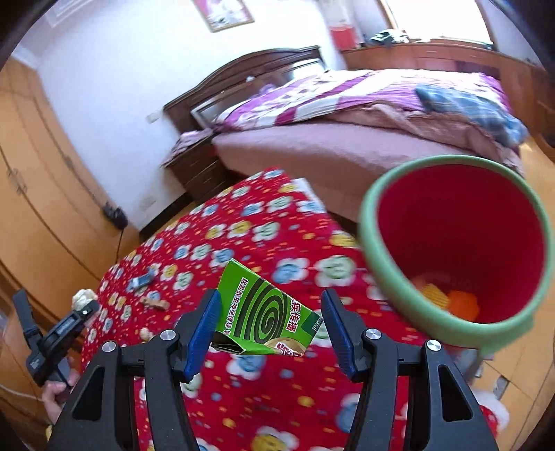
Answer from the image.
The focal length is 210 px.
> what is distance between point <139, 161> and point <117, 285>
Measure in centimeters. Round it.
Around 173 cm.
> Judging from the image, how far is point <113, 263> from point <339, 86>, in centimeters? Round it.
Roughly 196 cm.
> I'm wondering how far point <188, 327> is from point <138, 214>. Measure in centimeters. Round it.
Close to 219 cm.
